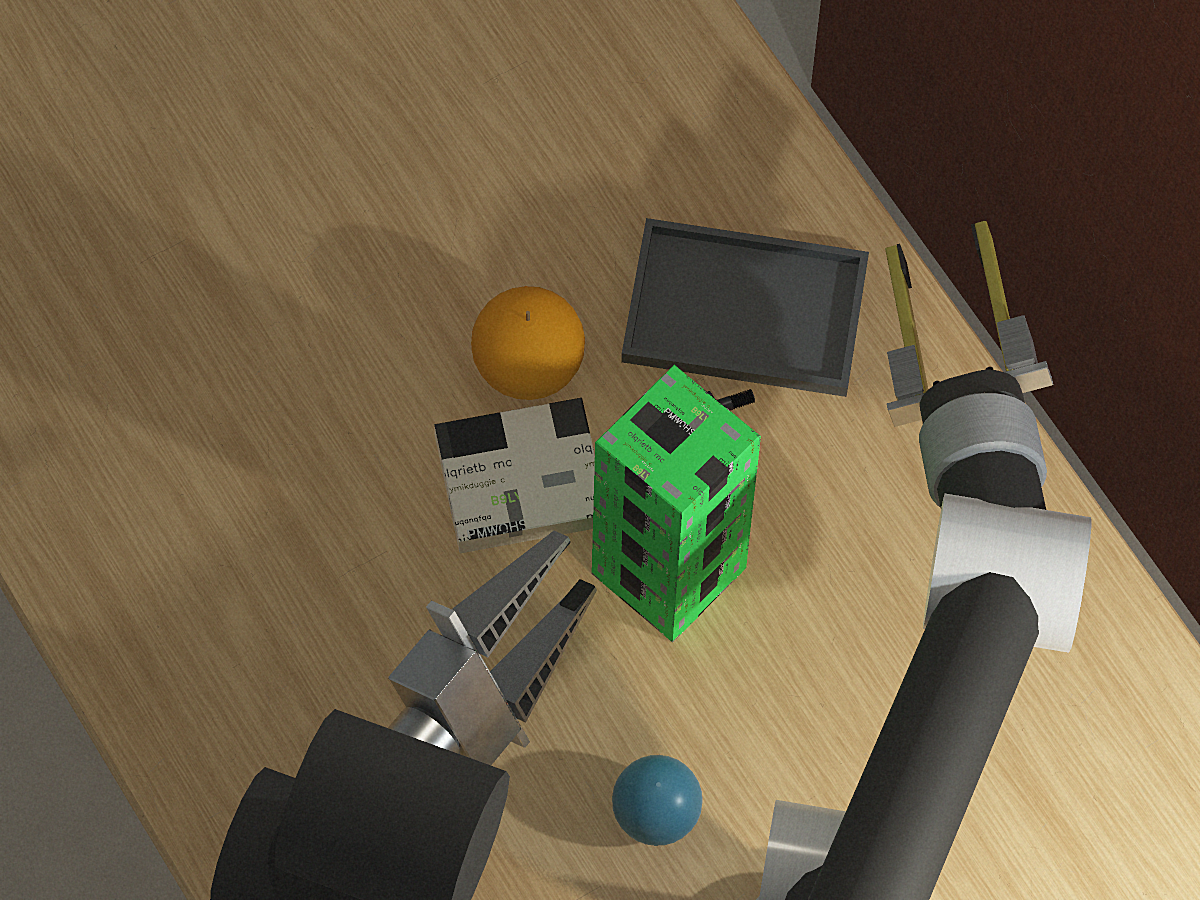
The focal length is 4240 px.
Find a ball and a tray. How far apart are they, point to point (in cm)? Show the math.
Ball: at (657, 800), depth ≈ 262.6 cm
Tray: at (745, 307), depth ≈ 282.9 cm
Offset in the image plane ≈ 31.8 cm
Depth offset = 282.9 - 262.6 = 20.3 cm
Distance = √(offset in the image plane² + depth offset²) = √(31.8² + 20.3²) = 37.7 cm
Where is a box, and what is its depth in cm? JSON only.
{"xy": [673, 502], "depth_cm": 254.8}
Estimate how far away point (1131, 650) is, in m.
2.732
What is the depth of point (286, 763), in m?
2.692
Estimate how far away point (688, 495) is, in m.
2.550
